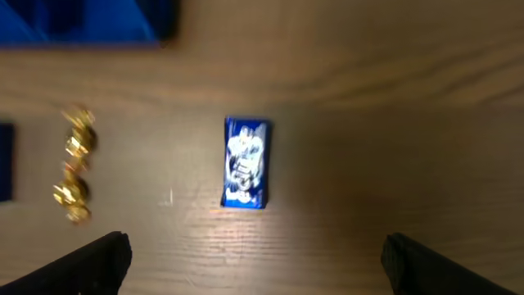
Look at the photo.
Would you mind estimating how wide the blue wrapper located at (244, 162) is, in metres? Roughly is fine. Somewhere near 0.04 m.
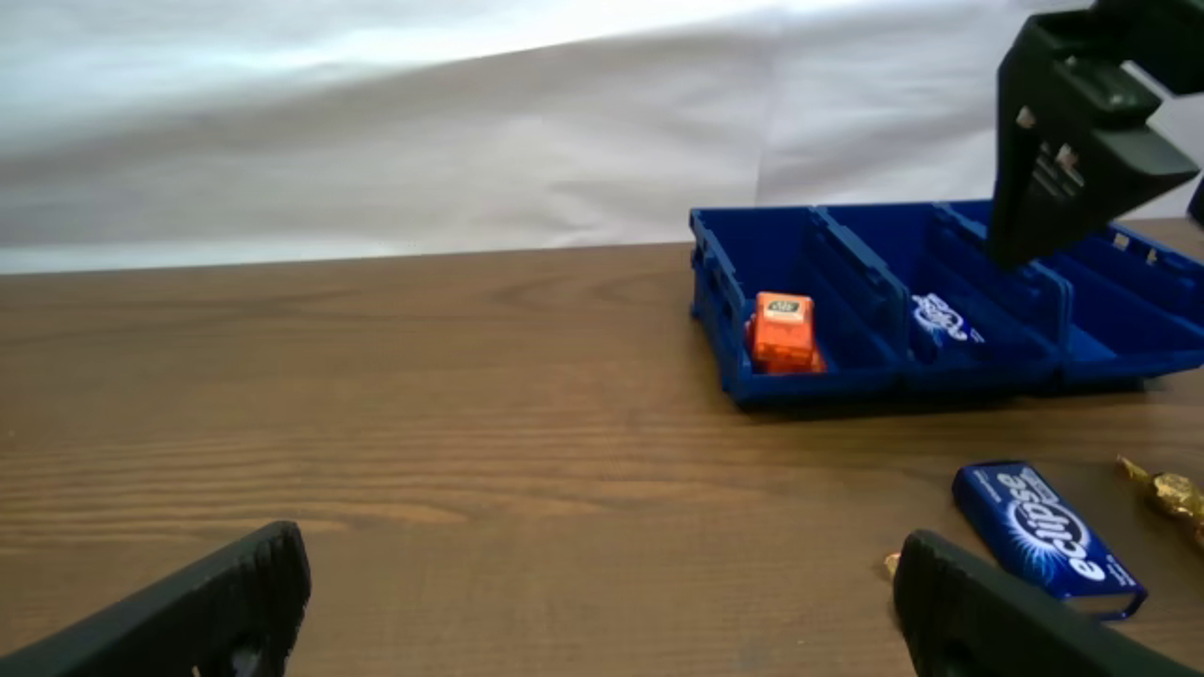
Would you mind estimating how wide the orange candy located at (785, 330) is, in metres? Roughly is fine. Somewhere near 0.04 m.
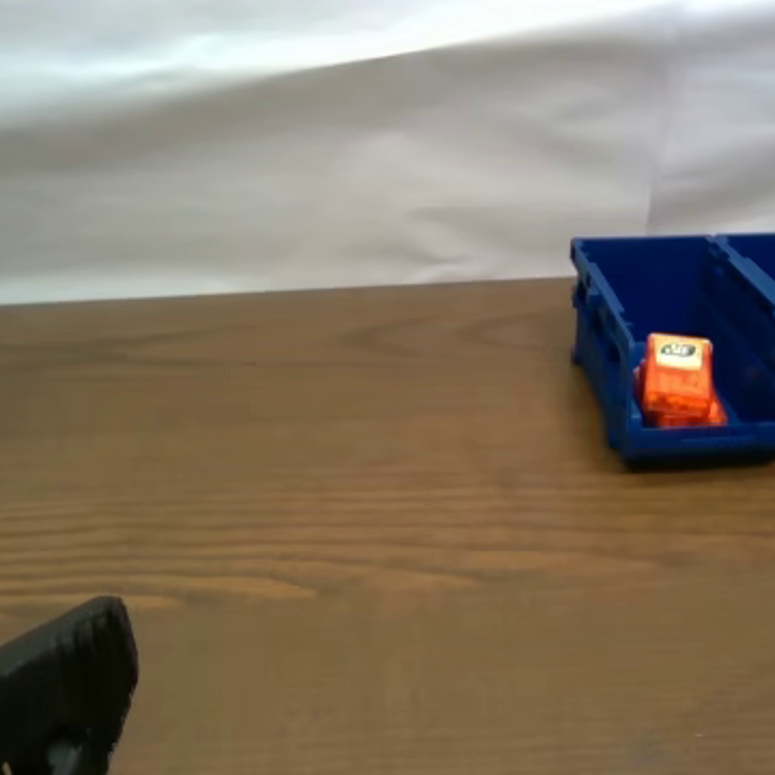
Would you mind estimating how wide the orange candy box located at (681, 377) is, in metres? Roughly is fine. Somewhere near 0.04 m.
